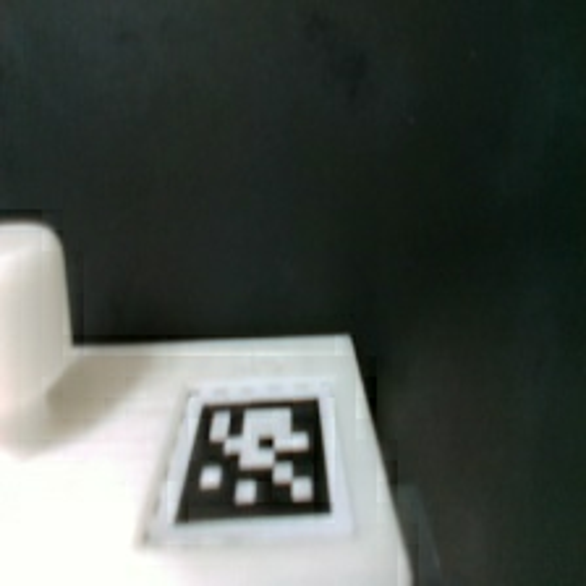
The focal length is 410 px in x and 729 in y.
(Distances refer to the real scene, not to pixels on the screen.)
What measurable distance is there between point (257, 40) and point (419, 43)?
1.29 inches

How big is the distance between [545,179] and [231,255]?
6.9 centimetres

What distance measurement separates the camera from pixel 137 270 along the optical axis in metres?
0.090

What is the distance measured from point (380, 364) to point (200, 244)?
44mm

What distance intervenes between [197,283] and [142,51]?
0.029m

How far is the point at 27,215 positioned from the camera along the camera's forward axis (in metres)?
0.087

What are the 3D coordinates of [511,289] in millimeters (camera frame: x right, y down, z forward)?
(48, 0, 94)

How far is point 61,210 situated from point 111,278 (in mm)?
12

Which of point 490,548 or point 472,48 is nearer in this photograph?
point 472,48

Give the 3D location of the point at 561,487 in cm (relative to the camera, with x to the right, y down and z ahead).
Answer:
(6.6, 2.8, 10.3)

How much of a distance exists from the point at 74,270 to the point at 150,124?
0.98 inches

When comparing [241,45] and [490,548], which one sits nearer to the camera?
[241,45]

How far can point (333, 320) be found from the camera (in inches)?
3.67

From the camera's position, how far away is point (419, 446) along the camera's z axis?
10.0 centimetres

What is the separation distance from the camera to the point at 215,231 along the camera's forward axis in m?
0.089

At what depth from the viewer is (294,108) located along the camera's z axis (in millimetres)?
85

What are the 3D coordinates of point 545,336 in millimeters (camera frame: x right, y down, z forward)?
(58, 6, 96)

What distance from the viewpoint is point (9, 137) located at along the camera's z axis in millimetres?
84

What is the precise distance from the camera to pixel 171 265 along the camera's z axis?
90 mm

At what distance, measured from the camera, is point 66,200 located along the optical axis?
8.7 cm
